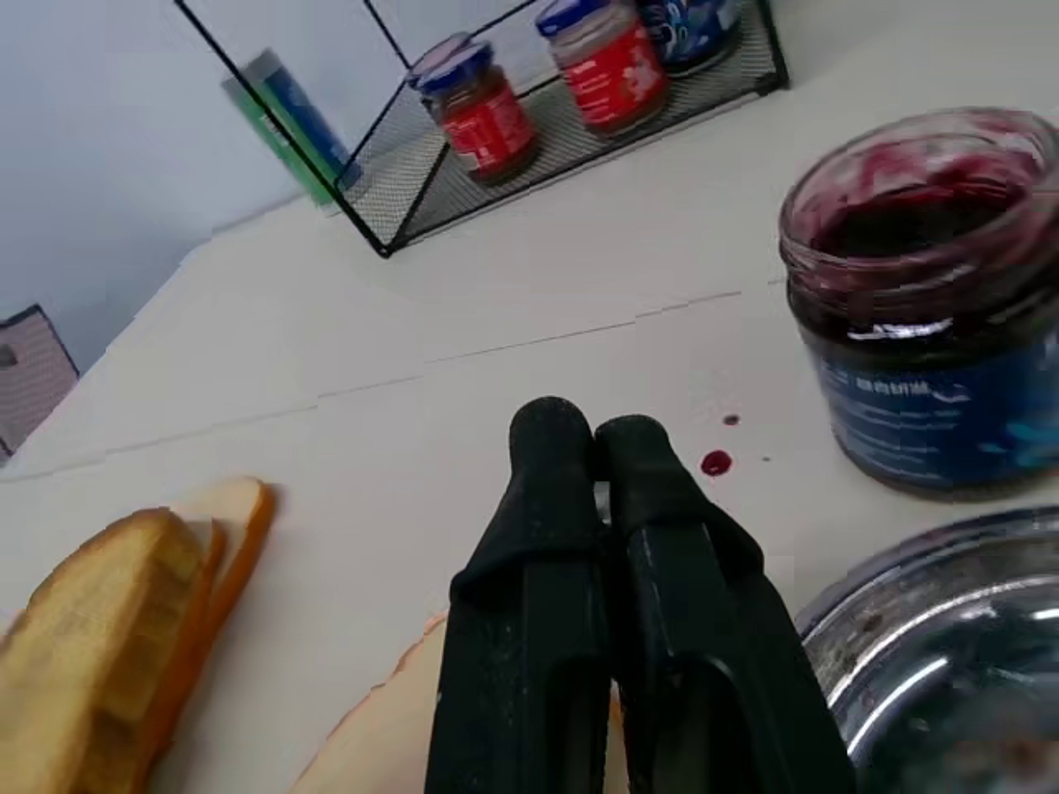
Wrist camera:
Prompt: Where in 3D space is the bread, relative to the camera? Use the camera axes x right, y down, z forward and give the answer in cm.
Response: (-4.3, 10.3, 19.0)

Prompt: What is the camera-relative position of the jam jar, in cm, with the axes x right, y down, z forward?
Response: (-2.5, -18.5, 43.0)

